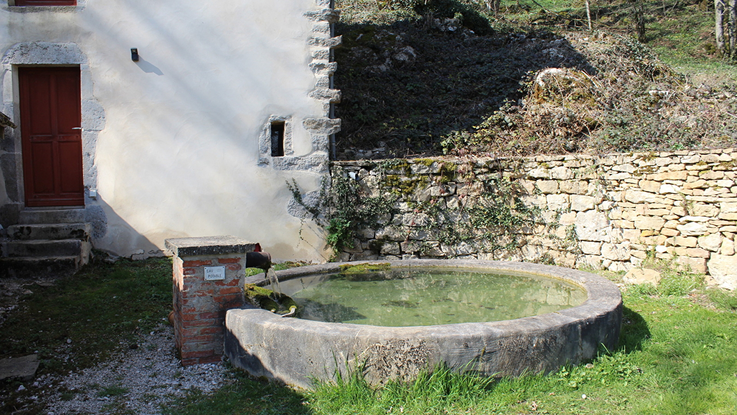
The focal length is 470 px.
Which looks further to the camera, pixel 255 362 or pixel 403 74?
pixel 403 74

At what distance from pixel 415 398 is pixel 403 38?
29.8 ft

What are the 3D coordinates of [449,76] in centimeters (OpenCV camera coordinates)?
(164, -265, 960)

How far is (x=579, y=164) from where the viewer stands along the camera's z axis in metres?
6.00

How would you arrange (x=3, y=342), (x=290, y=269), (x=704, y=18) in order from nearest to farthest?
(x=3, y=342), (x=290, y=269), (x=704, y=18)

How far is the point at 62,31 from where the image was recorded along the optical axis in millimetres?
6051

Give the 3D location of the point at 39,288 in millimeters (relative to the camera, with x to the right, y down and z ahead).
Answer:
(-3396, 835, 4887)

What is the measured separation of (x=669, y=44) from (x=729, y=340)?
38.6 ft

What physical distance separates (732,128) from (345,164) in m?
4.75

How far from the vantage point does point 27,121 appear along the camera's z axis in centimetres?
617

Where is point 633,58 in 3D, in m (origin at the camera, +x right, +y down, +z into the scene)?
(4.96, -2.80, 8.88)

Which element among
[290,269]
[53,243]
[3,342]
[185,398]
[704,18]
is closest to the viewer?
[185,398]

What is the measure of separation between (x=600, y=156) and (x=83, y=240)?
642 cm

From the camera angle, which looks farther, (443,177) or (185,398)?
(443,177)

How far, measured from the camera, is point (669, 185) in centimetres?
523

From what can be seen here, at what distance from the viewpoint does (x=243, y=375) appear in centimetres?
304

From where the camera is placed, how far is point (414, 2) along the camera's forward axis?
37.1 feet

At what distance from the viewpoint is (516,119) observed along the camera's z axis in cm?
768

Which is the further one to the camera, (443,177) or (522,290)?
(443,177)

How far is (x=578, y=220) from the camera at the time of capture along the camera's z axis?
6070 millimetres

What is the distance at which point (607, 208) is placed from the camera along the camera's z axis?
19.1 ft

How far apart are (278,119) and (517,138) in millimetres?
3655

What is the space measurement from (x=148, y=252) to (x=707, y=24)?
1527cm
